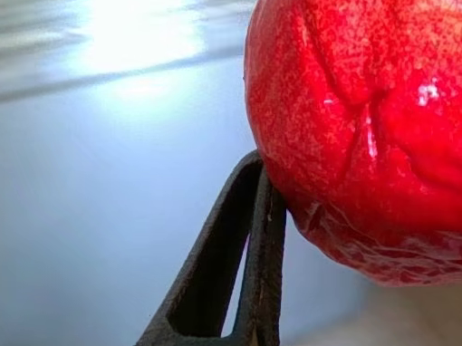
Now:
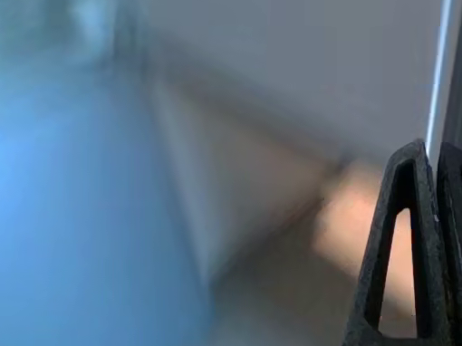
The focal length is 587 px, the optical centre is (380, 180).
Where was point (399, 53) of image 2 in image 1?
out of view
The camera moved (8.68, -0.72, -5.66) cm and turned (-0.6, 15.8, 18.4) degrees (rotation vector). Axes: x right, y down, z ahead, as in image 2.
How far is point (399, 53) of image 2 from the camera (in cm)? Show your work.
Same point in image 1: out of view, so can't triangulate
Depth ≈ 41.1 cm
